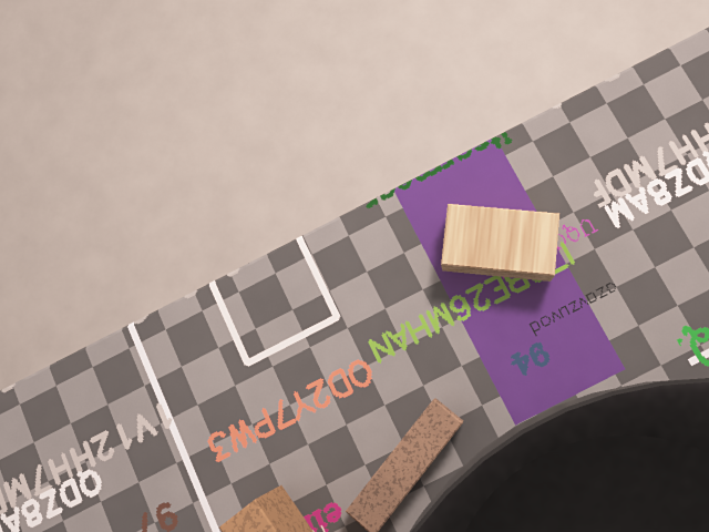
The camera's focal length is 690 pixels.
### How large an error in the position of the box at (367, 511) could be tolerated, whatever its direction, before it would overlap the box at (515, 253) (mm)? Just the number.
70

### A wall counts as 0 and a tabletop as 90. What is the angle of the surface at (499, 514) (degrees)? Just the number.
90

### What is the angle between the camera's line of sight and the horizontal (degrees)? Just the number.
76

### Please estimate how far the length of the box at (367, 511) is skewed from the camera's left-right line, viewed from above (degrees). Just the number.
50

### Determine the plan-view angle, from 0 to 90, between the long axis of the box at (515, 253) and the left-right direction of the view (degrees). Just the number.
7

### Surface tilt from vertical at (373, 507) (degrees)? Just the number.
90

